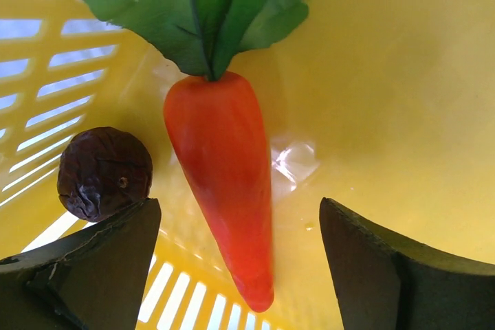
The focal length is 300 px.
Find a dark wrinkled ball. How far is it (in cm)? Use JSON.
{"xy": [104, 172], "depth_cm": 15.0}
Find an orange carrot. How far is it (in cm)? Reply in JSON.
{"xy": [224, 158], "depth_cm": 13.4}
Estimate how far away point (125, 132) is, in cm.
16.9
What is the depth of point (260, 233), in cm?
17.0
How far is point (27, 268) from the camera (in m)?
0.06
